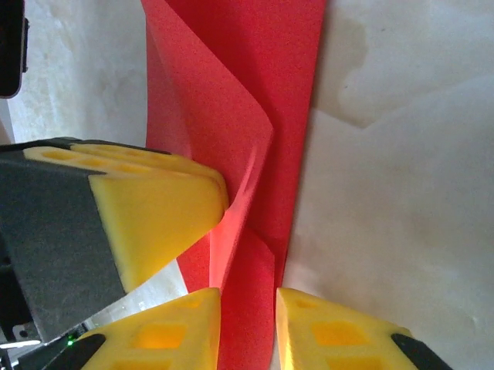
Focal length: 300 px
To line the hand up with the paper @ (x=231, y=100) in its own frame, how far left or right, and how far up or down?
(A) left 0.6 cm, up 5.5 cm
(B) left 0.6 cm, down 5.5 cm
(A)
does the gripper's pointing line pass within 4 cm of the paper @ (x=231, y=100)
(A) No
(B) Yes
(A)
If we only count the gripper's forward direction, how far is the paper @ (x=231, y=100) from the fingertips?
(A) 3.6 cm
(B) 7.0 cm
(A)
